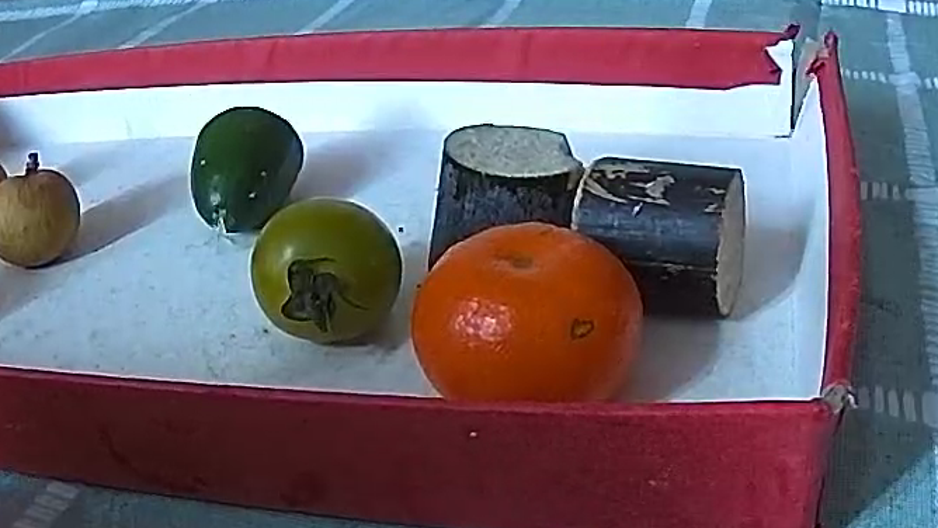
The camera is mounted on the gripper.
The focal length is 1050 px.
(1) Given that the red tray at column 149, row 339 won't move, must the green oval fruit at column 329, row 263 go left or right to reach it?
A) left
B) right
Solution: A) left
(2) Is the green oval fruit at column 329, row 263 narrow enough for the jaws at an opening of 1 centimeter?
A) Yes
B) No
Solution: B) No
